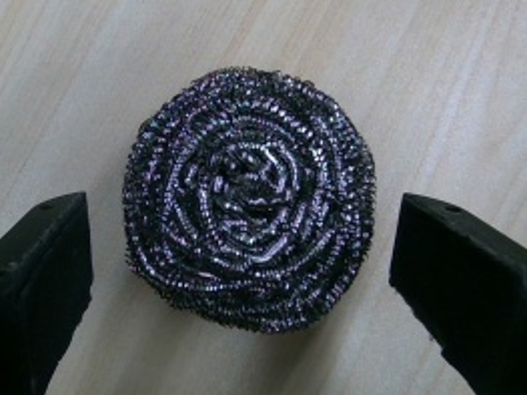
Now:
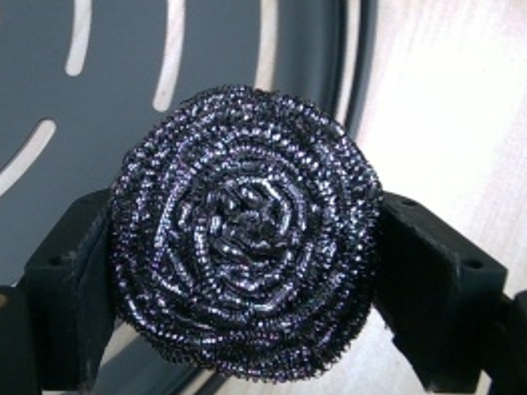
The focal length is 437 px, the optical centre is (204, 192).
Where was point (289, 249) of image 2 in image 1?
moved
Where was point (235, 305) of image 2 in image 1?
moved
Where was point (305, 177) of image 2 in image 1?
moved
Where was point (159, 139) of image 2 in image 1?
moved
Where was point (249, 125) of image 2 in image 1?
moved
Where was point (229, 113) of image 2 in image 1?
moved
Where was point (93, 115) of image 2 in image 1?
out of view
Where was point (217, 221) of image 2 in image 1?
moved
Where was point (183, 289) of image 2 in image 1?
moved
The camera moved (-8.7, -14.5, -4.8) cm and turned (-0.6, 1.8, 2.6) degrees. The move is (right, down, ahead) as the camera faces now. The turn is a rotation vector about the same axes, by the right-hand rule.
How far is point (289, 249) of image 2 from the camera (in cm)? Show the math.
Same point in image 1: it moved, so can't triangulate
Depth by eye ≈ 8.4 cm
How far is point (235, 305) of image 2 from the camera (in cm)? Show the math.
Same point in image 1: it moved, so can't triangulate
Depth by eye ≈ 8.3 cm
